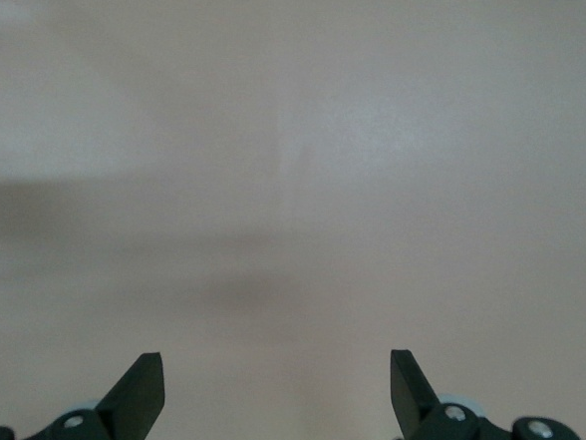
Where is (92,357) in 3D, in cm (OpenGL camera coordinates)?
(-37.1, -25.4, -71.9)

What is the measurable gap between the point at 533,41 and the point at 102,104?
726 mm

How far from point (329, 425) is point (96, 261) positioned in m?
0.521

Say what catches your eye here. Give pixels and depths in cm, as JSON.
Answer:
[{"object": "table", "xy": [277, 370], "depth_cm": 70.6}]

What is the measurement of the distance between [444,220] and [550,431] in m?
0.602

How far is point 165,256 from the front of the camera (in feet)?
2.262

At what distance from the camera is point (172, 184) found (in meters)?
0.672

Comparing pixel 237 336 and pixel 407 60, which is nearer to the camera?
pixel 407 60

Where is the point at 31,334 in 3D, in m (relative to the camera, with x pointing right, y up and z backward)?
(-0.482, -0.211, -0.719)

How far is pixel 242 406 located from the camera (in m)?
0.718

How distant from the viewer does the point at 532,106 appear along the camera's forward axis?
625 mm

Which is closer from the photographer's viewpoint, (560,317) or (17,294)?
(560,317)

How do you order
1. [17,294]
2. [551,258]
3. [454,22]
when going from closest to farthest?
[454,22]
[551,258]
[17,294]

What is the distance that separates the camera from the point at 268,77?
641 mm

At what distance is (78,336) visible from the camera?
28.17 inches

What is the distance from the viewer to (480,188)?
647mm

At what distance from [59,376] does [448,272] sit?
74.0 cm

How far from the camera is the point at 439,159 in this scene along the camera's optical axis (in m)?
0.645
